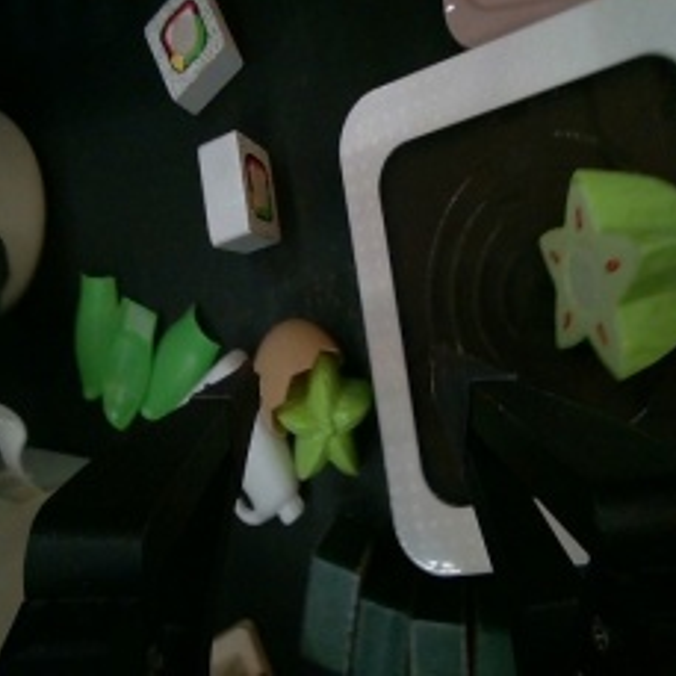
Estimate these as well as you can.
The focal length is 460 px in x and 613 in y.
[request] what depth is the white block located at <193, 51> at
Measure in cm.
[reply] About 22.7 centimeters.
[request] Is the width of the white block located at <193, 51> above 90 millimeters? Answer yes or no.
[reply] No.
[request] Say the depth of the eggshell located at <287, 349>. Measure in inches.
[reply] About 8.1 inches.
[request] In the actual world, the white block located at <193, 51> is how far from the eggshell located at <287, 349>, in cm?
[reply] About 12.0 centimeters.
